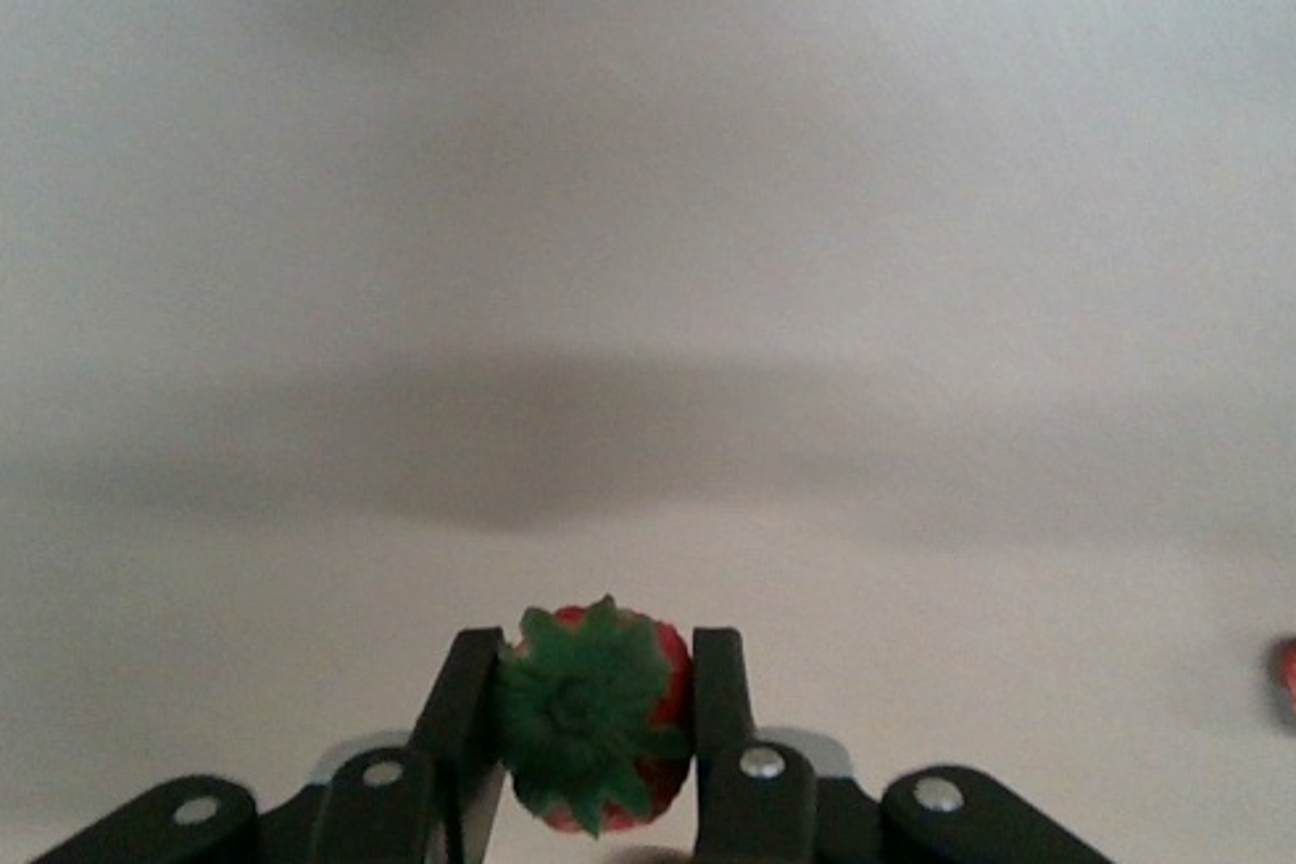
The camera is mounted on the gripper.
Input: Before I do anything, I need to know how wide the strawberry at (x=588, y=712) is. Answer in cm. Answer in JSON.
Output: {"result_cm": 2.6}
